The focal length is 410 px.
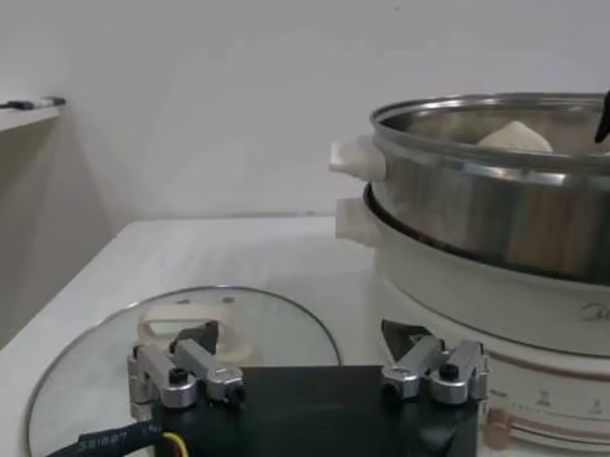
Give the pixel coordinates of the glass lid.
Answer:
(102, 373)

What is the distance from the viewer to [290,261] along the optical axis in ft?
1.905

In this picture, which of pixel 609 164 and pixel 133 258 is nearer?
pixel 609 164

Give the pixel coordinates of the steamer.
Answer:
(524, 224)

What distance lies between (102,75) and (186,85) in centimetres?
13.8

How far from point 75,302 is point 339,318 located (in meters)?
0.327

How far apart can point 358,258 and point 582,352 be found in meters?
0.334

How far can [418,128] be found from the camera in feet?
1.451

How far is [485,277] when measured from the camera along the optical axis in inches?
10.67

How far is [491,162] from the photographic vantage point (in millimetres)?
241

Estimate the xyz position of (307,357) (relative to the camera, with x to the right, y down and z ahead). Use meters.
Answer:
(0.002, 0.124, 0.395)

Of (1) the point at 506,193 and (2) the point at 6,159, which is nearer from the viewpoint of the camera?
(1) the point at 506,193

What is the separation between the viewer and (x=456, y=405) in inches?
5.92

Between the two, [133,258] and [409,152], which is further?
[133,258]

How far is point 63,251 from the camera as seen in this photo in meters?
0.751

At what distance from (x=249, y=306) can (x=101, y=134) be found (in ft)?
1.402

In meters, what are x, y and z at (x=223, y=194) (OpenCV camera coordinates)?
(-0.146, -0.060, 0.718)

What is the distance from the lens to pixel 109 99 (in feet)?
2.141

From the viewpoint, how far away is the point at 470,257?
0.880 feet
